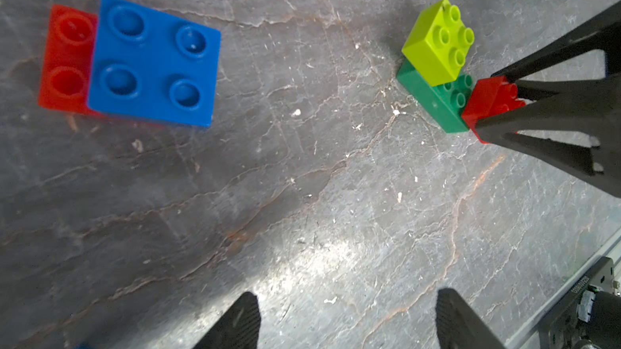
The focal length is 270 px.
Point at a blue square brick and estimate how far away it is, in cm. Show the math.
Pixel: (155, 53)
Edges: (147, 119), (163, 13)
Size in the image = sqrt((163 - 147)^2 + (119 - 13)^2) = 107 px
Real size ≈ 3.1 cm
Depth = focal length * real size / size in the image = 270 * 3.1 / 107 = 7.8 cm
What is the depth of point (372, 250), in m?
0.172
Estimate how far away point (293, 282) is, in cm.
14.4
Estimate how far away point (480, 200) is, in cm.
23.2
